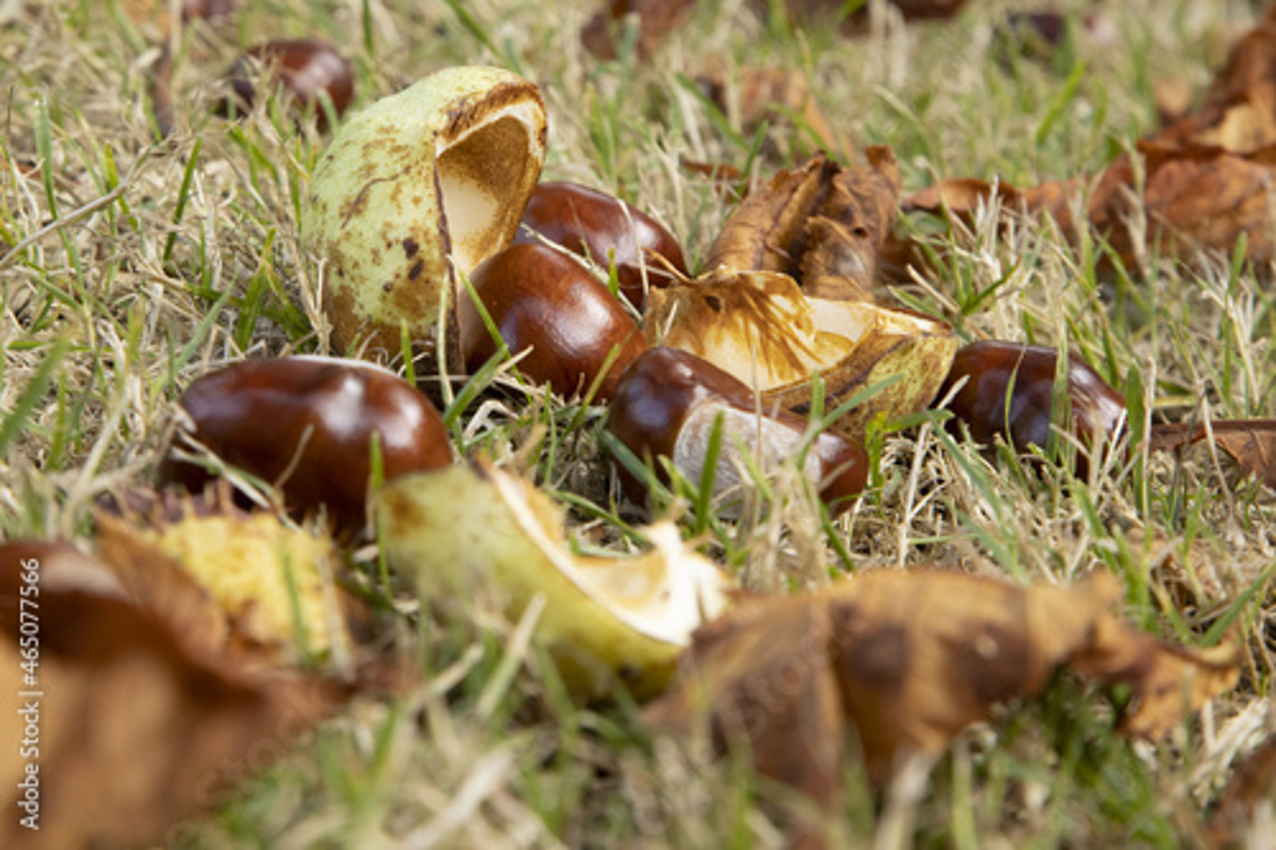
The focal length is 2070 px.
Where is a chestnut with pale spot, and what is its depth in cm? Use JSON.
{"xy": [310, 430], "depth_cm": 28.0}
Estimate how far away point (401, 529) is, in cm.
26.7
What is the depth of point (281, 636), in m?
0.257
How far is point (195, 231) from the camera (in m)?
0.387
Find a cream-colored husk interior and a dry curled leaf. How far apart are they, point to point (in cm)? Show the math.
Cream-colored husk interior: pixel (634, 580), depth ≈ 27.4 cm
Dry curled leaf: pixel (912, 670), depth ≈ 24.4 cm
Difference in the image plane ≈ 3.4 cm
Depth difference = 27.4 - 24.4 = 3.0 cm
Straight-line distance = √(difference in the image plane² + depth difference²) = √(3.4² + 3.0²) = 4.5 cm
